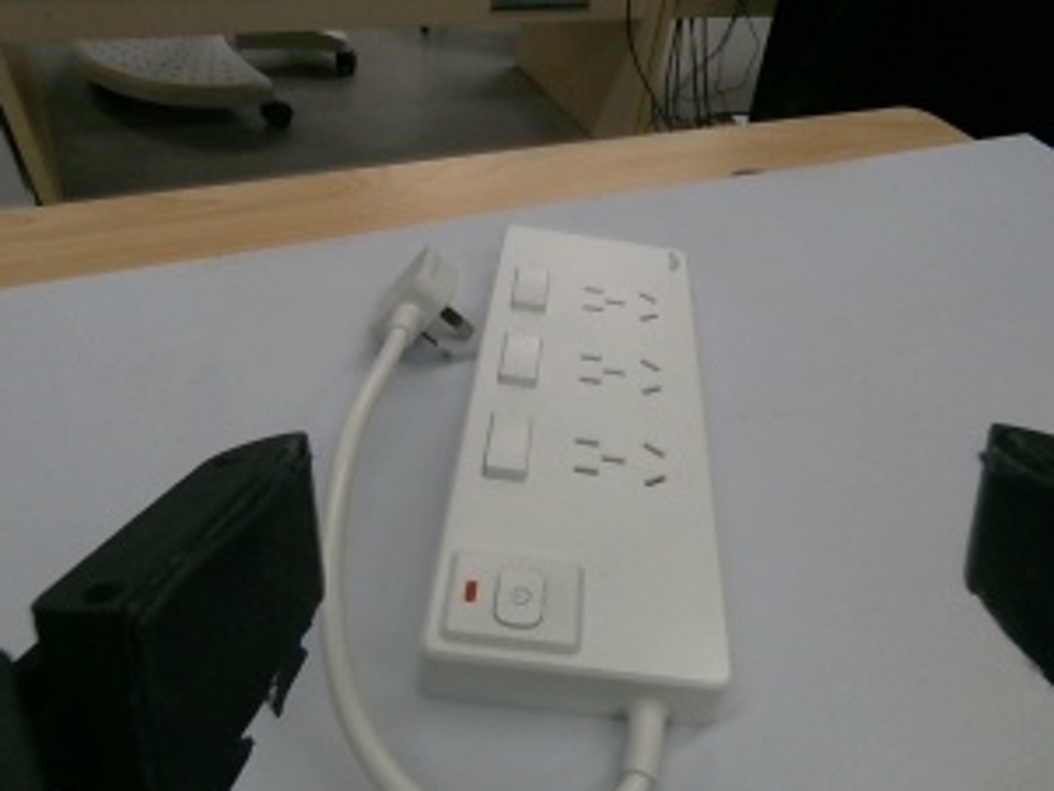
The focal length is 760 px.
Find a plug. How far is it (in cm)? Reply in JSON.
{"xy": [418, 299], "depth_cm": 29.1}
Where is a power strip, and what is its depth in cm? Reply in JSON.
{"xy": [576, 624], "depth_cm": 21.1}
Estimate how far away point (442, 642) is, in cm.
20.3
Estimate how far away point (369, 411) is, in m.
0.23
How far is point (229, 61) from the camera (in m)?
1.65
